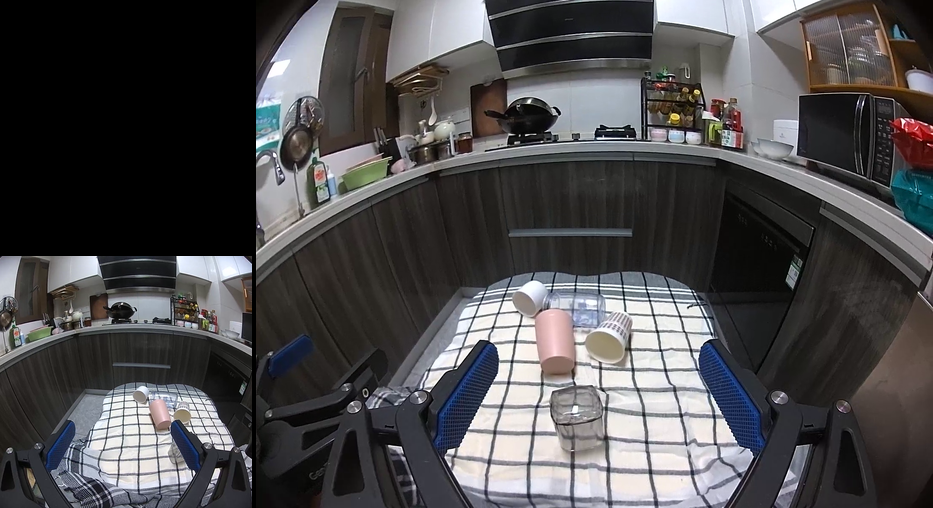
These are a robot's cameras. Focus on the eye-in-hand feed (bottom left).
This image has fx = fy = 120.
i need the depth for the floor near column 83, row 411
Close to 1.231 metres.
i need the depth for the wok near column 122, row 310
Close to 1.113 metres.
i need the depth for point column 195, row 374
Close to 1.130 metres.
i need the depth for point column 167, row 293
Close to 1.211 metres.
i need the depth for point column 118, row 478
Close to 0.258 metres.
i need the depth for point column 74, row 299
Close to 1.365 metres.
